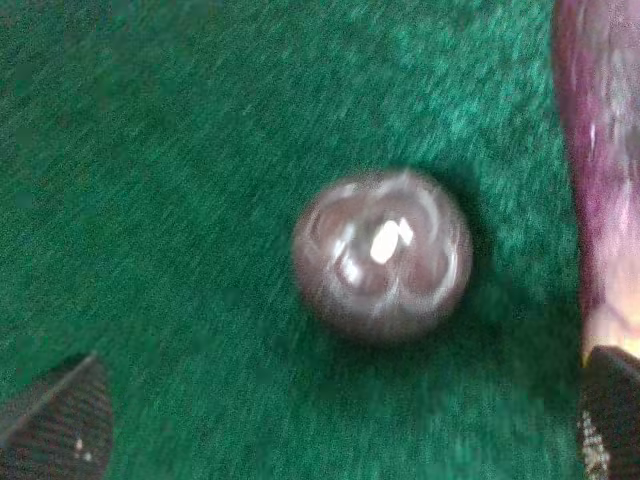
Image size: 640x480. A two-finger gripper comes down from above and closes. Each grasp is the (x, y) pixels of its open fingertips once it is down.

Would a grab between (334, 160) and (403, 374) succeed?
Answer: Yes

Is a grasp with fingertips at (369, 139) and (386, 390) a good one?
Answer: Yes

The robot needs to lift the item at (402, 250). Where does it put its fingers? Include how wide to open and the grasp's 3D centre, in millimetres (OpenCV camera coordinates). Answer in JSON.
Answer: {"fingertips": [[309, 169], [448, 355]], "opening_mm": 80, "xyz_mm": [18, 6, 211]}

